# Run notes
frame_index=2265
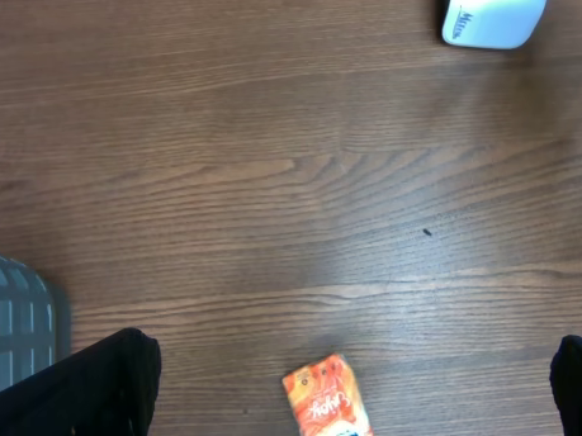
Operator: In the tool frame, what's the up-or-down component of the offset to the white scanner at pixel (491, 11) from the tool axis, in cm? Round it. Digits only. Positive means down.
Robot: -7
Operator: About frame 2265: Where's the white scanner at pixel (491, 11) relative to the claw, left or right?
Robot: right
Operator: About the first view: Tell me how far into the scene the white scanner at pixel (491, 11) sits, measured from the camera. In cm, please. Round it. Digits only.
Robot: 38
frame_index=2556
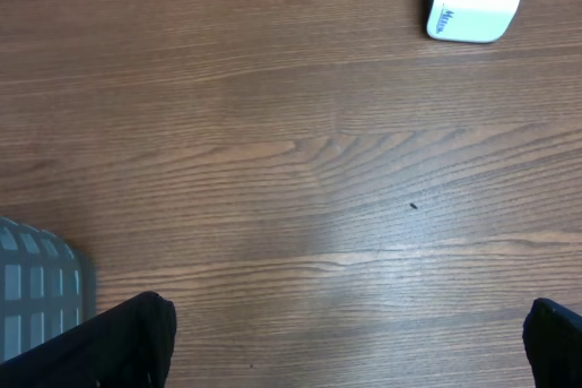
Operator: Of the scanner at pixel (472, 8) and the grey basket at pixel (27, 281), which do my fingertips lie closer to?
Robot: grey basket
